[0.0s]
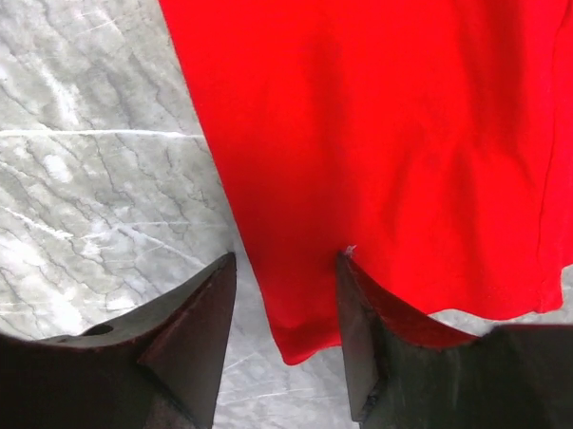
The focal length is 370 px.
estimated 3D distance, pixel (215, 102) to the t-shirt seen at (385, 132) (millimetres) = 58
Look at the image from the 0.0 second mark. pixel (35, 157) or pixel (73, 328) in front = pixel (35, 157)
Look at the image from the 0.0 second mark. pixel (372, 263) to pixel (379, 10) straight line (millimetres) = 94
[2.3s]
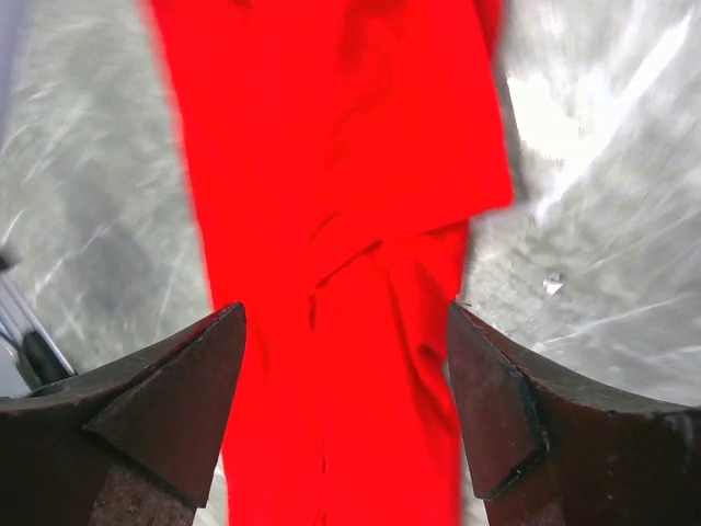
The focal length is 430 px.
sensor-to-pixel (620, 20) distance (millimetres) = 187
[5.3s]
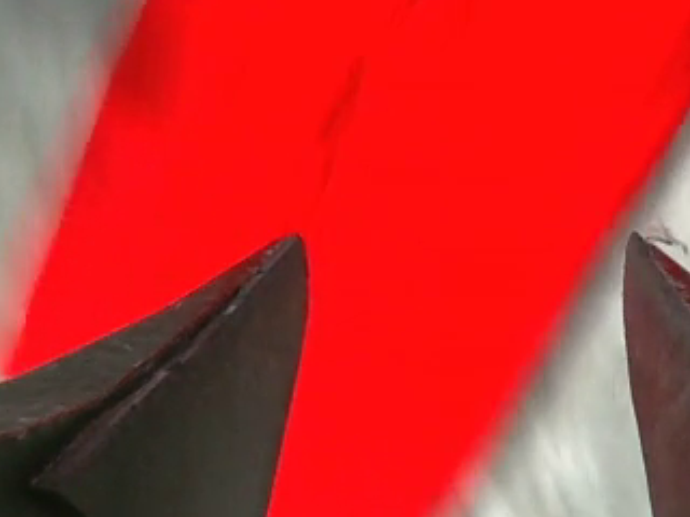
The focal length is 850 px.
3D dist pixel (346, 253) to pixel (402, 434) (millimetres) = 65
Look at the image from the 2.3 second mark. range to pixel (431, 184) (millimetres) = 224
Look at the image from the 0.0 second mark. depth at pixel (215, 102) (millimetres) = 117
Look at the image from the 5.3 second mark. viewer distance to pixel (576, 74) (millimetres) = 251
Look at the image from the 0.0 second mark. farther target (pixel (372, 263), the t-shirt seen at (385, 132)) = pixel (372, 263)
